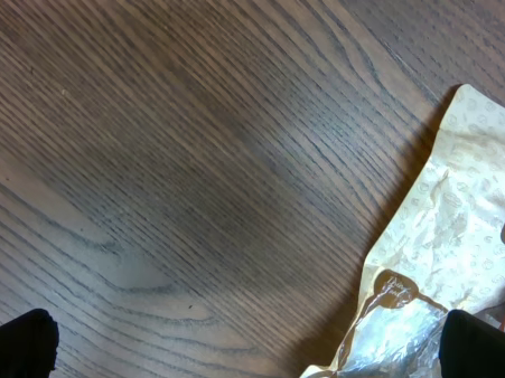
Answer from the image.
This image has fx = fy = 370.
How far must the end effector move forward until its tips are level with the snack pouch at [496, 216]? In cm, please. Just the number. 8
What's the lateral misalignment of the snack pouch at [496, 216] relative to the jaws? In cm, please. Just the number. Use signs: + is right. 12
